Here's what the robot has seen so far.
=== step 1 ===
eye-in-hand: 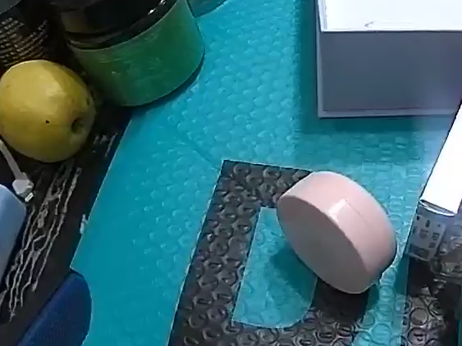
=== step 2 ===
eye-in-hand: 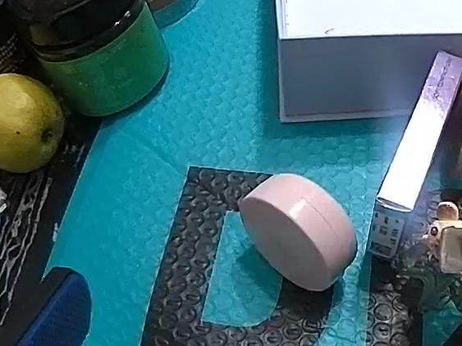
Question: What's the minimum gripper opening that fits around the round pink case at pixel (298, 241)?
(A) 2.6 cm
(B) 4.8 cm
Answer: (B)

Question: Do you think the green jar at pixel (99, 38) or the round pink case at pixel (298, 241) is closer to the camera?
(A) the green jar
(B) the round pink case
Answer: (B)

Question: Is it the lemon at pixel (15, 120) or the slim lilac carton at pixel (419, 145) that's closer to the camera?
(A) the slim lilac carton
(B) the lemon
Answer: (A)

